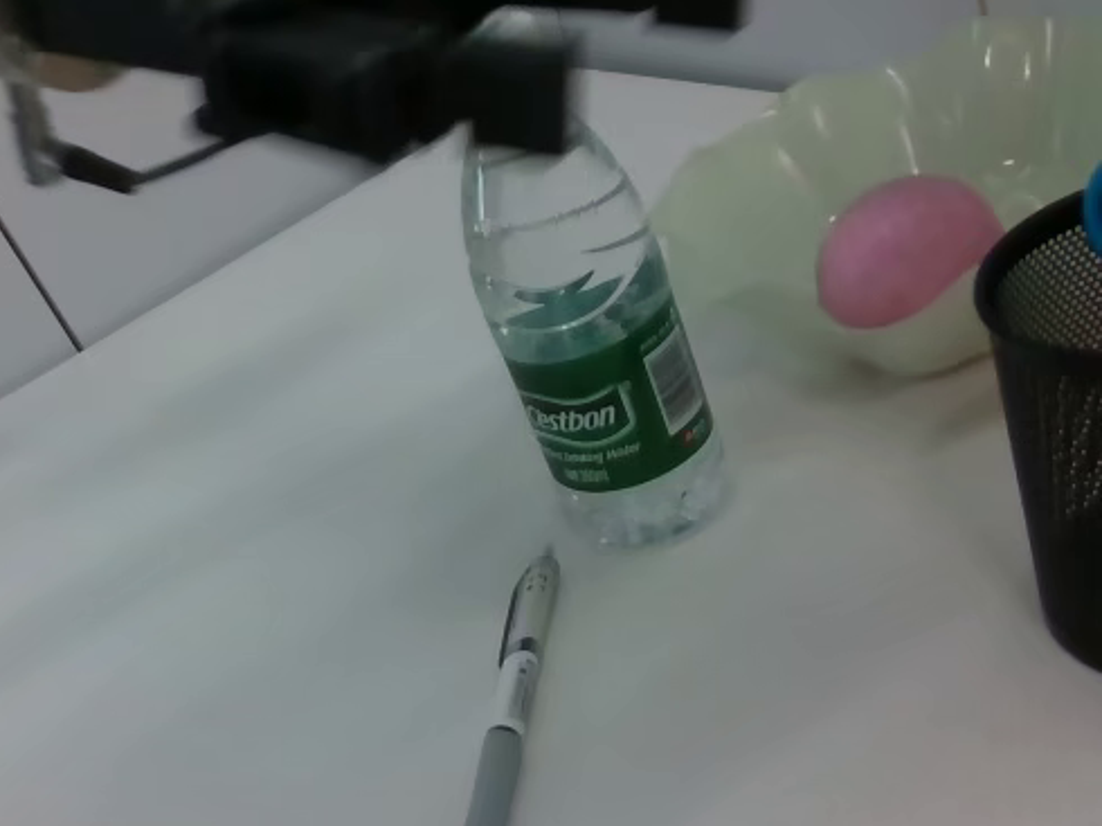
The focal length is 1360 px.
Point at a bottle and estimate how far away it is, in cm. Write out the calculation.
Position in the image: (565, 255)
Edges: (507, 364), (675, 308)
Size in the image = √((675 - 507)² + (364 - 308)²) = 177 px
Physical size ≈ 5.6 cm
Depth = focal length · physical size / size in the image = 1360 · 5.6 / 177 = 43.0 cm
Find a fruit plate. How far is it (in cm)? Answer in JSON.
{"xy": [995, 109], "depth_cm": 56.7}
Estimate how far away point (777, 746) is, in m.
0.377
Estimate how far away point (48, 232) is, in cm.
84.4
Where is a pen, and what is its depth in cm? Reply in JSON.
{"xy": [529, 611], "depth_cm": 45.7}
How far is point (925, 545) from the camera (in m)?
0.418
